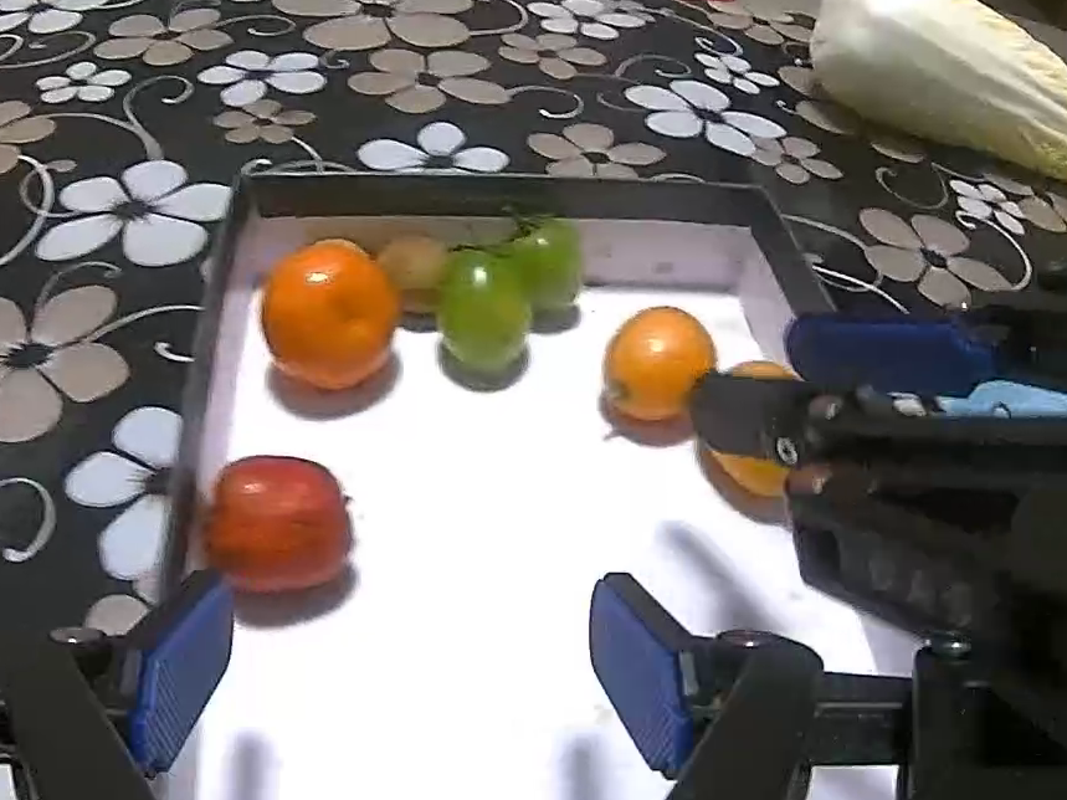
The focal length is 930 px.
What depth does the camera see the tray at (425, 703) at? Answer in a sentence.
The tray at (425, 703) is at a depth of 20.1cm.
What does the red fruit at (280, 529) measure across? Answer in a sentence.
The width of the red fruit at (280, 529) is 3.3cm.
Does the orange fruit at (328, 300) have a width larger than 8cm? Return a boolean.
False
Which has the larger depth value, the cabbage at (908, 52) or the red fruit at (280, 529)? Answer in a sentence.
Of the two, the cabbage at (908, 52) and the red fruit at (280, 529), the farther is the cabbage.
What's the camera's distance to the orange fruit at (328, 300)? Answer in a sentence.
The distance from the camera to the orange fruit at (328, 300) is 24.7cm.
